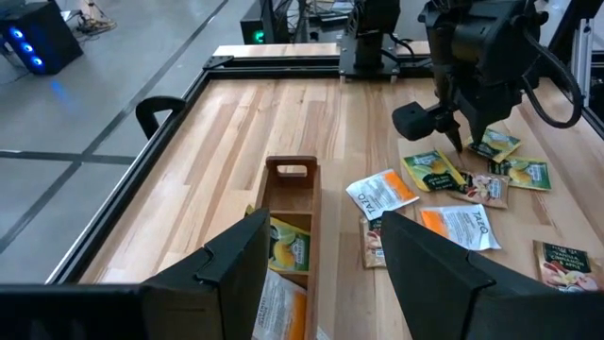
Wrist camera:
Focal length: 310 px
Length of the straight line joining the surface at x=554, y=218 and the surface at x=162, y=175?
roughly 566 mm
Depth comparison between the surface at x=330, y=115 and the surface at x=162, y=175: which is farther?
the surface at x=330, y=115
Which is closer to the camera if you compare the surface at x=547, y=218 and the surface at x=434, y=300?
the surface at x=434, y=300
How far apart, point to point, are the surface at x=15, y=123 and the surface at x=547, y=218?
roughly 3093 mm
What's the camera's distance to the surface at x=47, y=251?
roughly 1407 mm
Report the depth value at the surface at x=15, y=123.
roughly 2235 mm
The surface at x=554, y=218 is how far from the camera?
roughly 385 mm
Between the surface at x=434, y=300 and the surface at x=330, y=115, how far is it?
roughly 525 mm
